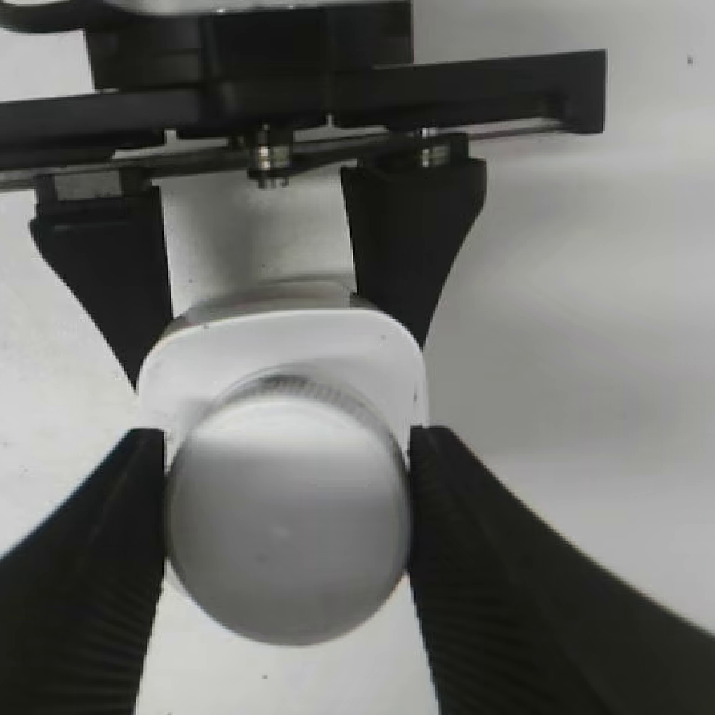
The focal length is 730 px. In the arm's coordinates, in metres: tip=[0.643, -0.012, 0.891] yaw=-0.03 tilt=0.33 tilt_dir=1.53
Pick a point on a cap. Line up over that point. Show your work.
Cap: pixel (286, 525)
Where the gripper would land: (289, 483)
Error right in the picture ~ -0.001 m
Error up in the picture ~ -0.001 m
Picture right, in the arm's axes = (cos(yaw), sin(yaw)) = (cos(-0.03), sin(-0.03)) = (1.000, -0.030)
Picture up, in the arm's axes = (-sin(yaw), cos(yaw)) = (0.030, 1.000)
Move = error right * picture right + error up * picture up = -0.001 * (1.000, -0.030) + (-0.001) * (0.030, 1.000) = (-0.001, -0.001) m
Target = tip + move = (0.643, -0.012) + (-0.001, -0.001) = (0.642, -0.013) m
Distance to move = sqrt((-0.001)**2 + (-0.001)**2) = 0.001 m
Lined up to begin with (within 0.02 m)? 0.001 < 0.02, so yes
